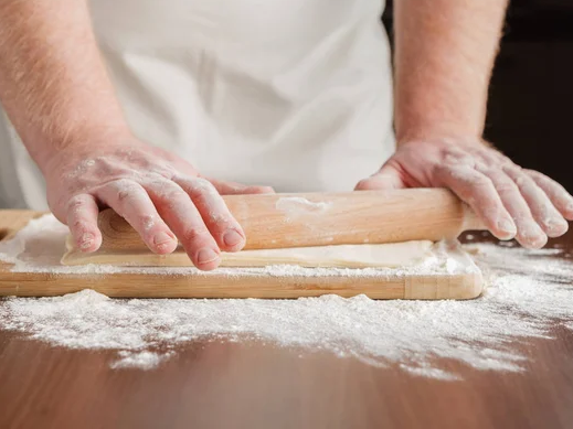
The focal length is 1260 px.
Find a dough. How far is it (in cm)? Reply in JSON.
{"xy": [271, 257], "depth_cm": 82.5}
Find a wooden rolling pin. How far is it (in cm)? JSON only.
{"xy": [328, 218], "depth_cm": 85.5}
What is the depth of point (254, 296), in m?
0.801
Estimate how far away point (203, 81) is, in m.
1.108
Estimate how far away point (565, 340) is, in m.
0.730
